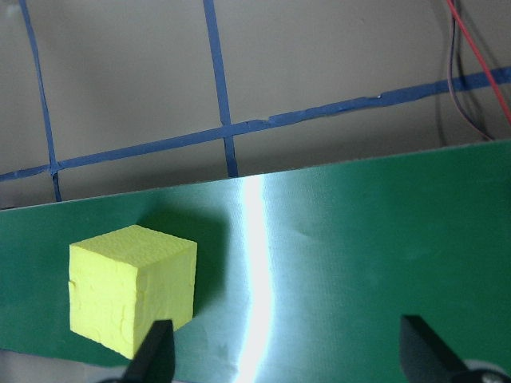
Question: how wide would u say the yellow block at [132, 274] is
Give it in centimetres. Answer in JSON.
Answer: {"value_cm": 8.4}

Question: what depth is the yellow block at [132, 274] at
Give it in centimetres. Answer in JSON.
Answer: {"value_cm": 22.3}

